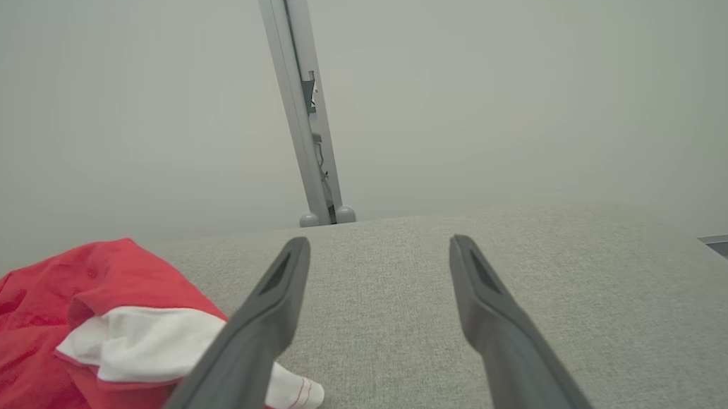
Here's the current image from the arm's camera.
1. Can you tell me whether the surface at column 714, row 352 or the surface at column 241, row 80 is closer to the camera?
The closer one is the surface at column 714, row 352.
2. Can you tell me whether the surface at column 507, row 352 or the surface at column 702, row 53 is closer to the camera?
The closer one is the surface at column 507, row 352.
3. Can you tell me whether the surface at column 276, row 1 or the surface at column 330, row 318 is closer to the camera?
The closer one is the surface at column 330, row 318.
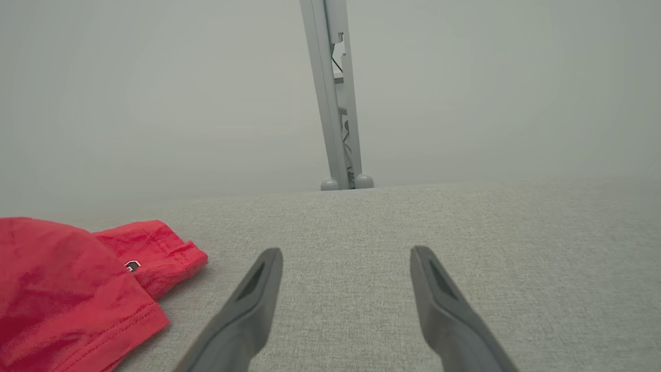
4. Can you tell me whether the surface at column 241, row 92 or the surface at column 23, row 316 is closer to the camera?
The closer one is the surface at column 23, row 316.
5. Can you tell me whether the surface at column 47, row 313 or the surface at column 77, row 60 is closer to the camera?
The closer one is the surface at column 47, row 313.
6. Can you tell me whether the surface at column 163, row 361 or the surface at column 658, row 212 is closer to the camera?
The closer one is the surface at column 163, row 361.
